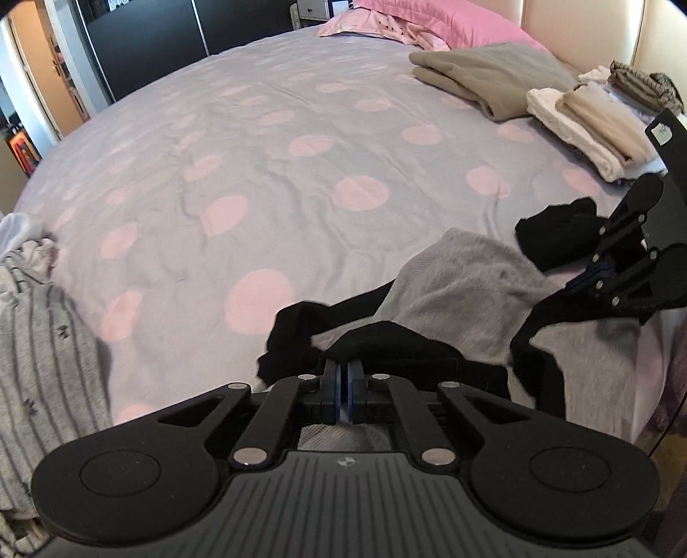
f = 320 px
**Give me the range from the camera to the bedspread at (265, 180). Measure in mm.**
413

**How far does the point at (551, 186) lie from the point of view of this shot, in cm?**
38.8

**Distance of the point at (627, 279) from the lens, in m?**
0.190

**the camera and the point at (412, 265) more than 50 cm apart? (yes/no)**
No.

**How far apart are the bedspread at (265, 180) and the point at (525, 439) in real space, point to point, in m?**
0.427

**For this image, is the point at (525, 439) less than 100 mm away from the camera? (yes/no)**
Yes.

